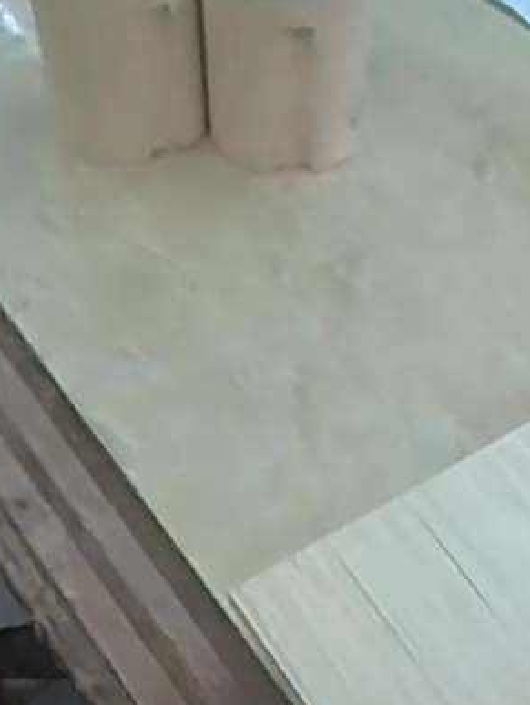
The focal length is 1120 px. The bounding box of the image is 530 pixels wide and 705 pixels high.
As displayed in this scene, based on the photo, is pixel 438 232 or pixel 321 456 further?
pixel 438 232

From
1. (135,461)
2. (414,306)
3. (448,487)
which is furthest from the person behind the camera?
(414,306)

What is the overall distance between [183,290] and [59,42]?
0.13 meters

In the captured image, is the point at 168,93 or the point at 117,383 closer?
the point at 117,383

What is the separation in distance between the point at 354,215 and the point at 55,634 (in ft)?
0.75

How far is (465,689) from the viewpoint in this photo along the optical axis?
0.35 m

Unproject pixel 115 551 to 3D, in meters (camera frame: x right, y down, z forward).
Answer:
(-0.056, 0.075, 0.429)

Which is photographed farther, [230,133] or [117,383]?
[230,133]

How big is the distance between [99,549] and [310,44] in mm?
239

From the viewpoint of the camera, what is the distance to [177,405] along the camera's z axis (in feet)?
1.53

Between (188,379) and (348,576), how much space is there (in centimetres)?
12.9

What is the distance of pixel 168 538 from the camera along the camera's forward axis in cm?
42.0

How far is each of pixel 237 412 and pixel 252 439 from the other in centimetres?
1.6

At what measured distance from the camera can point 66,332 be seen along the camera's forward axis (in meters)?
0.49

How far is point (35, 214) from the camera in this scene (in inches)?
21.55

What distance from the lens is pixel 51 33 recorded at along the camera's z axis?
1.732ft

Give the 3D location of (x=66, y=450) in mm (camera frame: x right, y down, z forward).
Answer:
(-81, 40, 466)

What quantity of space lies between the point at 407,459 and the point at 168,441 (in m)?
0.10

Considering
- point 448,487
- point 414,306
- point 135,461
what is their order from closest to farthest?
point 448,487 → point 135,461 → point 414,306

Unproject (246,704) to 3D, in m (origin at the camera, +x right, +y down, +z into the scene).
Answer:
(-0.006, 0.122, 0.387)

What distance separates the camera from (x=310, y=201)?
1.764 feet

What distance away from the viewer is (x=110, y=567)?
0.43 metres

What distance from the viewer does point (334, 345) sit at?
48.3 cm
